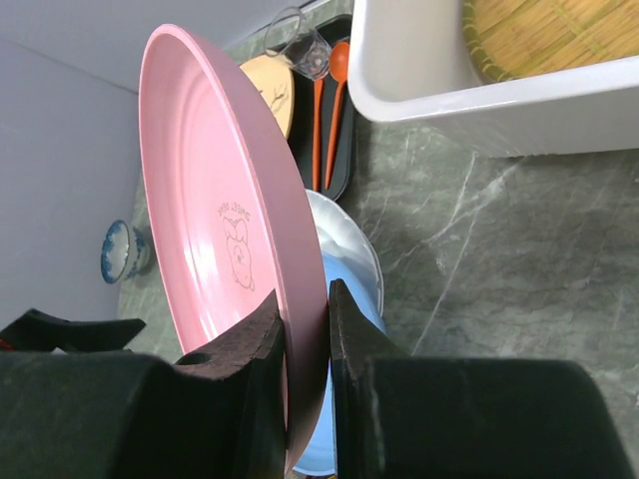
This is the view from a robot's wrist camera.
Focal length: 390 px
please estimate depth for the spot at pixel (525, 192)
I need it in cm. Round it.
33 cm
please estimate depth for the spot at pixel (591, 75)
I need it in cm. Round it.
16 cm
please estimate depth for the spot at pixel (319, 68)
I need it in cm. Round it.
50 cm
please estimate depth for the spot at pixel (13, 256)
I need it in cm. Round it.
70 cm
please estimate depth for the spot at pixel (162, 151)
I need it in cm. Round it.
23 cm
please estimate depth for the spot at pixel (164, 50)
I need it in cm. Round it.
17 cm
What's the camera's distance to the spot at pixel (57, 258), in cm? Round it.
75 cm
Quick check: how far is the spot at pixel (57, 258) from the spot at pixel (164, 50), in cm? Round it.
74 cm
